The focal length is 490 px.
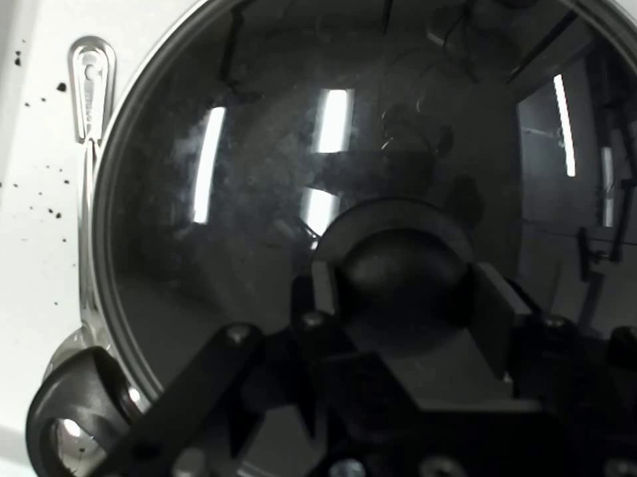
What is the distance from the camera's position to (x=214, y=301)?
0.23 meters

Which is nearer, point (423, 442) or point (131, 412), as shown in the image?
point (423, 442)

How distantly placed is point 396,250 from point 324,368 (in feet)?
0.21

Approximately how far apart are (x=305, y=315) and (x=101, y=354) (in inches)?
6.41

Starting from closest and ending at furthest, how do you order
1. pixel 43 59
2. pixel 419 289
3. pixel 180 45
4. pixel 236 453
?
pixel 236 453 < pixel 419 289 < pixel 180 45 < pixel 43 59

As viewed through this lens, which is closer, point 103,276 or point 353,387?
point 353,387

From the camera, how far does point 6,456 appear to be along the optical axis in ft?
1.18

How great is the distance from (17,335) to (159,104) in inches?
9.79

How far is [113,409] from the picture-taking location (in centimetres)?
23.1

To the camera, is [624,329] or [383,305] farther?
[383,305]

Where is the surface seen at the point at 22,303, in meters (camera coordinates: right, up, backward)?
(-0.215, -0.048, -0.350)

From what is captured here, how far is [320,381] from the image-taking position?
0.333ft

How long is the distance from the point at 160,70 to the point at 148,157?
38 mm

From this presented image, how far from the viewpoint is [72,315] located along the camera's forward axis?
13.78 inches

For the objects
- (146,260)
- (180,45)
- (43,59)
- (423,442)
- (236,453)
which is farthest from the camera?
(43,59)

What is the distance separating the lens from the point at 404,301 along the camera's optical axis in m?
0.16

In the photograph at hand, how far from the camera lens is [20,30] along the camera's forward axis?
30.2 centimetres

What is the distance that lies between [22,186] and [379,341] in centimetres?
28.7

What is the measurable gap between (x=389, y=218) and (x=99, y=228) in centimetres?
12.8

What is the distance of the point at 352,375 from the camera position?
9.7 cm

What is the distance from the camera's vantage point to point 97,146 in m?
0.32

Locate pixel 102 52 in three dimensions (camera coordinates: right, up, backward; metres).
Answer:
(-0.134, 0.116, -0.301)

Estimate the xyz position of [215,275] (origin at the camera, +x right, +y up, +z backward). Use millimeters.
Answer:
(-48, -18, -226)
